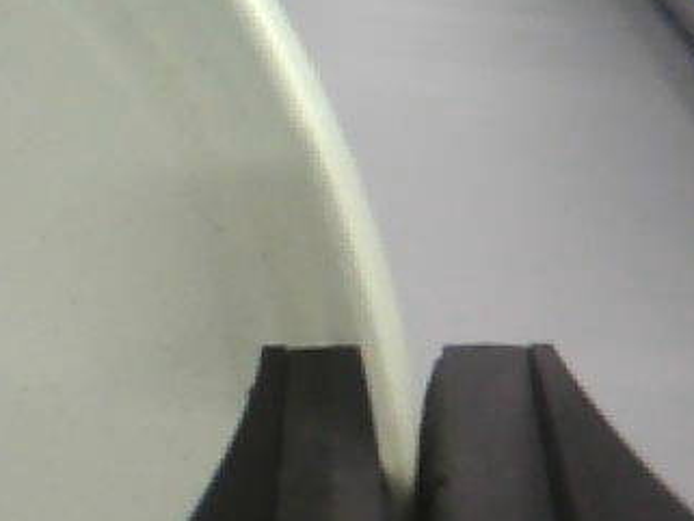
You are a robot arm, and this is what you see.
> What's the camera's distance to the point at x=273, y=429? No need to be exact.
Approx. 10 cm
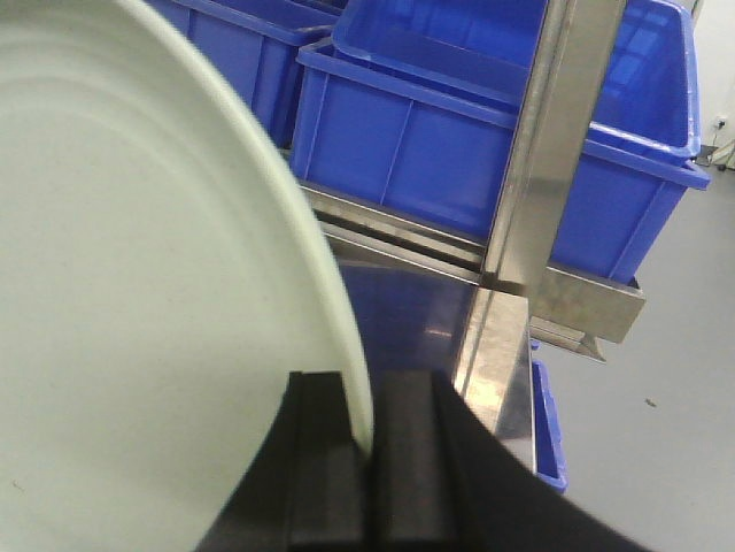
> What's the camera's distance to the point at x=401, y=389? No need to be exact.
Approx. 10 cm
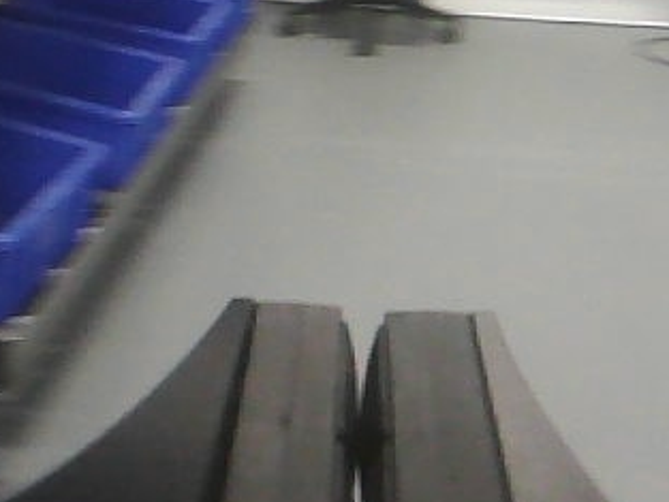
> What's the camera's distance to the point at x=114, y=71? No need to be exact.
Approx. 219 cm
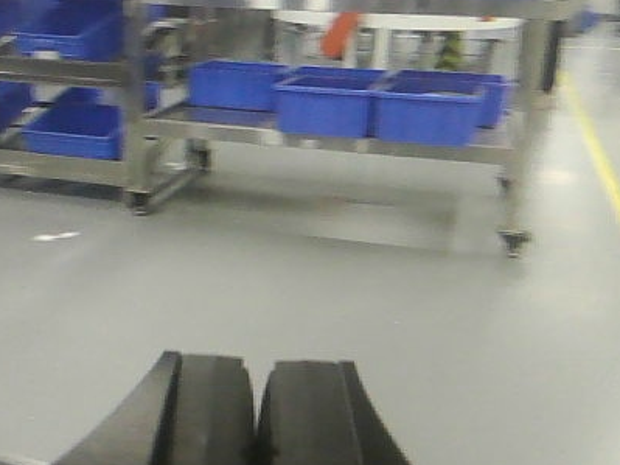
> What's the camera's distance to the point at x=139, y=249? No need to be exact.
Approx. 271 cm
